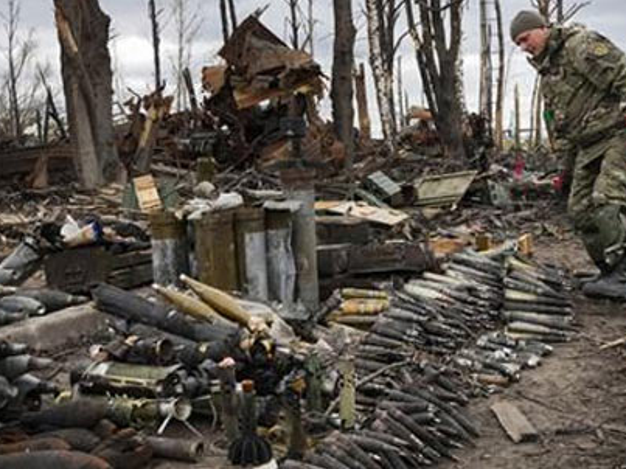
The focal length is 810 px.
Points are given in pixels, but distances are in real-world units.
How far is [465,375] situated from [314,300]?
1.88 m

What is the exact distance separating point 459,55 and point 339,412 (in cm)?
1792

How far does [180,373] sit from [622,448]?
2.37 metres

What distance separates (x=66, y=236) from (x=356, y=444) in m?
4.02

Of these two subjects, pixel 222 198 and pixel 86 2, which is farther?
pixel 86 2

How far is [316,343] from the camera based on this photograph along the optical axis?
594 cm

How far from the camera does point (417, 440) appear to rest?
4115 mm

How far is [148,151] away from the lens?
1563 cm

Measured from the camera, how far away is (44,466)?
355 cm

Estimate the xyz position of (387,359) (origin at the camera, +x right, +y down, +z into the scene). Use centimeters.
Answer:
(49, 83, 555)

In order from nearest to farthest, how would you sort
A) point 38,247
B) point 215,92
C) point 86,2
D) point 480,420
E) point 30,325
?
point 480,420
point 30,325
point 38,247
point 86,2
point 215,92

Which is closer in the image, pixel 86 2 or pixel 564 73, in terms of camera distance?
pixel 564 73

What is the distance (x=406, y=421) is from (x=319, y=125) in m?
14.9

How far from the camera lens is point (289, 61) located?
17.6m

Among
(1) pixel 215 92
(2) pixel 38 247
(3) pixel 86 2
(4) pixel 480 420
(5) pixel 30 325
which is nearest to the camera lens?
(4) pixel 480 420

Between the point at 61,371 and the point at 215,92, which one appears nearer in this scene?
the point at 61,371

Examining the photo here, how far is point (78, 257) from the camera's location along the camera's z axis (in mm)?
7015

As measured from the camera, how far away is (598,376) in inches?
214

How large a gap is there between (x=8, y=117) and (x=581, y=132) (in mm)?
44163

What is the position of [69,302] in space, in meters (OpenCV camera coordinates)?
(-1.97, 0.55, 6.49)

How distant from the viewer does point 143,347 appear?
16.4ft

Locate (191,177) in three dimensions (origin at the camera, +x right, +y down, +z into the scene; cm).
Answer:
(-208, -97, 1384)

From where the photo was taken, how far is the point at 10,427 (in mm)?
4446
